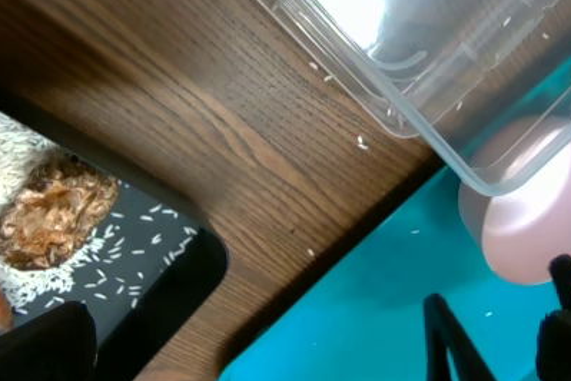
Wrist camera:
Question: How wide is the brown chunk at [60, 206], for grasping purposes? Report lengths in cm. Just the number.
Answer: 4

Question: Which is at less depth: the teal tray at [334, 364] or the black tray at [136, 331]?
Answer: black tray

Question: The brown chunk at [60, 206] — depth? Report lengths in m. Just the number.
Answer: 0.22

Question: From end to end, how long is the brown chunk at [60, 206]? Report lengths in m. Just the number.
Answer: 0.06

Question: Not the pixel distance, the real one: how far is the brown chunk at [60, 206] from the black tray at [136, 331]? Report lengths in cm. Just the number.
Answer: 10

